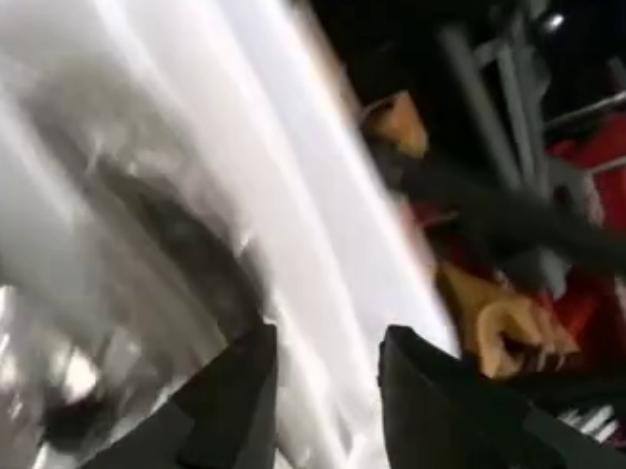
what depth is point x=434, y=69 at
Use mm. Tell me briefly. Approximately 669 mm.
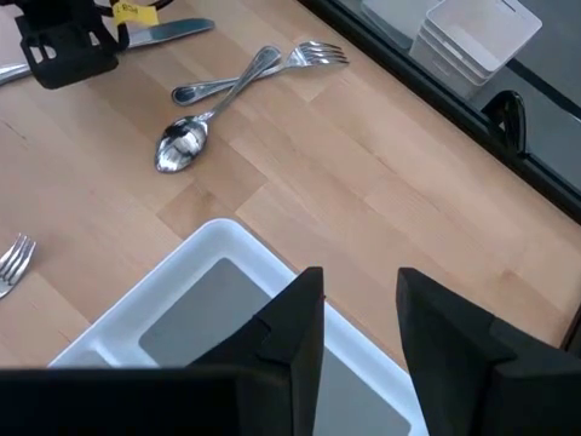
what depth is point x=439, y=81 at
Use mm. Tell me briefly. Approximately 417 mm.
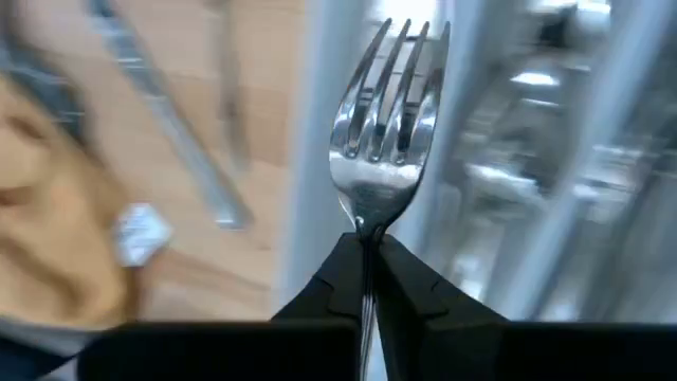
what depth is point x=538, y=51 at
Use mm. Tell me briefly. Approximately 141 mm.
